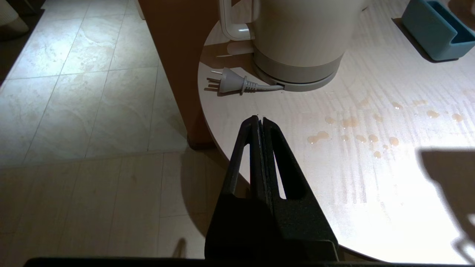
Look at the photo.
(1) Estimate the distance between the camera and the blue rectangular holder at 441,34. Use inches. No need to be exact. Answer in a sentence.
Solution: The blue rectangular holder at 441,34 is at a depth of 15 in.
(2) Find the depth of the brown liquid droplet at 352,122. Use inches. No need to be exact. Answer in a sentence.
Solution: The depth of the brown liquid droplet at 352,122 is 13 in.
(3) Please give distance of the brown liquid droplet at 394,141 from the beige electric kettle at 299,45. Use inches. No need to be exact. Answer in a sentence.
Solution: Taking depth into account, the brown liquid droplet at 394,141 and the beige electric kettle at 299,45 are 7 in apart.
